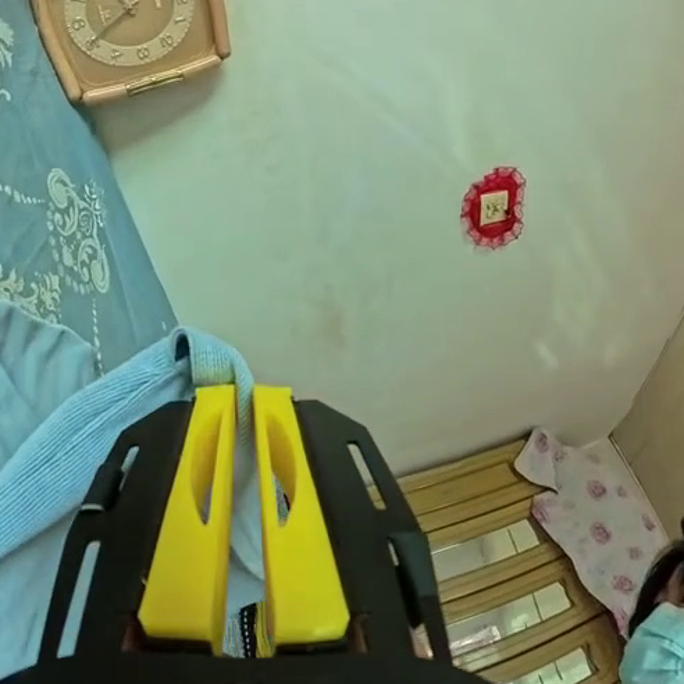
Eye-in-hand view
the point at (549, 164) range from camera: 148 cm
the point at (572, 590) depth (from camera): 198 cm
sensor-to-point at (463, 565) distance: 220 cm
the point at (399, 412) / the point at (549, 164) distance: 145 cm
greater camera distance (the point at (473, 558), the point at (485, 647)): the point at (473, 558)
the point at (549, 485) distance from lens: 244 cm
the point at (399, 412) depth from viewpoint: 220 cm
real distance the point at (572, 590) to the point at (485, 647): 67 cm
